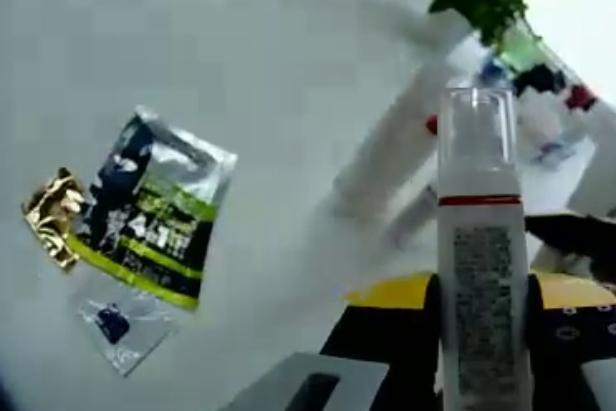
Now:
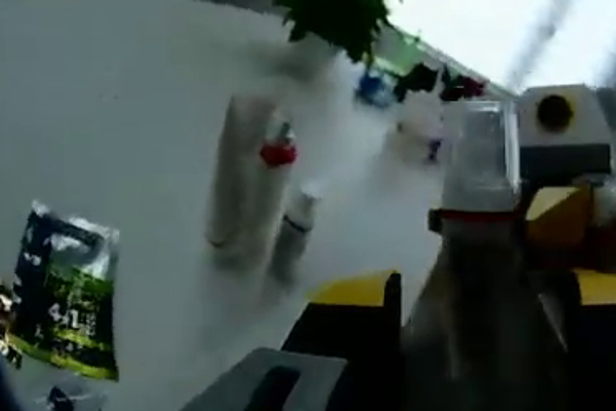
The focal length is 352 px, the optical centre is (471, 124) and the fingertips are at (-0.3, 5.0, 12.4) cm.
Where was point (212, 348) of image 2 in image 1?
[316, 299]
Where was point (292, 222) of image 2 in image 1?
[433, 193]
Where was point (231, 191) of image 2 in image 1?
[386, 152]
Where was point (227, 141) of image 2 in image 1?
[401, 104]
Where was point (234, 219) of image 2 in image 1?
[373, 176]
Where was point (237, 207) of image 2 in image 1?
[381, 166]
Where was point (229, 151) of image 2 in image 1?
[399, 114]
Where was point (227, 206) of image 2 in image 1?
[376, 165]
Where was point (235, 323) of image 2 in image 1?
[340, 277]
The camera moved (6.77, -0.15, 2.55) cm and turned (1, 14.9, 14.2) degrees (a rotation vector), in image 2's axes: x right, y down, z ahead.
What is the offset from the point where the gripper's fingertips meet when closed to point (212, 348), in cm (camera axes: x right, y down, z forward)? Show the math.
Same point in image 1: (316, 299)
Lens distortion: too large to triangulate
Estimated depth ~ 18.7 cm
Right of the camera ~ -21.8 cm
Down from the camera ~ 18.9 cm
Offset = (right, down, depth) - fingertips = (-21.8, 18.9, 18.7) - (-0.3, 5.0, 12.4) = (-21.5, 13.9, 6.3) cm
Between the fingers? no
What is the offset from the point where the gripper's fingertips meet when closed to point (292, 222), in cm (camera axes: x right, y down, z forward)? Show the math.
Same point in image 1: (433, 193)
Lens distortion: too large to triangulate
Estimated depth ~ 29.2 cm
Right of the camera ~ -17.0 cm
Down from the camera ~ 9.3 cm
Offset = (right, down, depth) - fingertips = (-17.0, 9.3, 29.2) - (-0.3, 5.0, 12.4) = (-16.7, 4.3, 16.8) cm
Between the fingers? no
